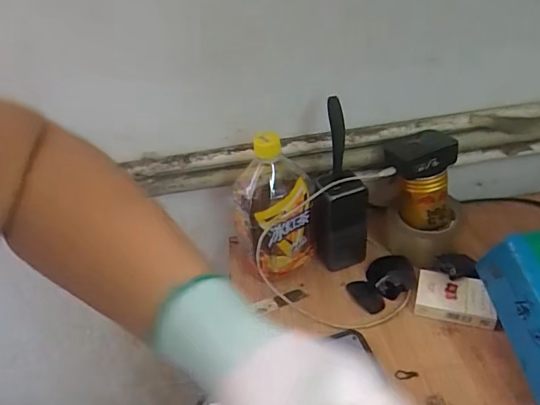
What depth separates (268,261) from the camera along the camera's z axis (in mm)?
577

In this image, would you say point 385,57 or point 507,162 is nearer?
point 385,57

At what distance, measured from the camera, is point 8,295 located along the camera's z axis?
751 mm

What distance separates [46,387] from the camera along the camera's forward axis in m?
0.94

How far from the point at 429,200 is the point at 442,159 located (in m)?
0.05

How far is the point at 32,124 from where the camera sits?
1.059 ft

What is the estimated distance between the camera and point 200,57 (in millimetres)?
529

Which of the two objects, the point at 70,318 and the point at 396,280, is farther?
the point at 70,318

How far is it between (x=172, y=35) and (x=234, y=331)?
1.138 feet

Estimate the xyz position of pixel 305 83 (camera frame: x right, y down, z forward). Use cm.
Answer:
(4.7, -15.7, 60.7)

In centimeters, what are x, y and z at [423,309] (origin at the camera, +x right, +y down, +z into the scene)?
(18.4, 12.8, 55.2)

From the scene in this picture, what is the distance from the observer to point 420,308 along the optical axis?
1.814 feet

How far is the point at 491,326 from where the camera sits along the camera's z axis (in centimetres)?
52.8

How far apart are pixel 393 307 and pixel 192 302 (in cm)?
36.6

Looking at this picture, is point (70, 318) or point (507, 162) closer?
point (507, 162)

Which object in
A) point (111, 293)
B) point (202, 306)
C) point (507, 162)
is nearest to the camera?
point (202, 306)

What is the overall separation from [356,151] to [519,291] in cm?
27.3

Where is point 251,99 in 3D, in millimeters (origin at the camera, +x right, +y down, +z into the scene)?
(-26, -143, 641)

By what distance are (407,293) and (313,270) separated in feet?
0.41

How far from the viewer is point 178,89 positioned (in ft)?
2.02

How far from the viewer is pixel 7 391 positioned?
3.033 ft

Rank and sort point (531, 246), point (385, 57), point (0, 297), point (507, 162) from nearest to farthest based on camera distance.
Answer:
1. point (531, 246)
2. point (385, 57)
3. point (507, 162)
4. point (0, 297)

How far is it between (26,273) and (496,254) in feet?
2.16
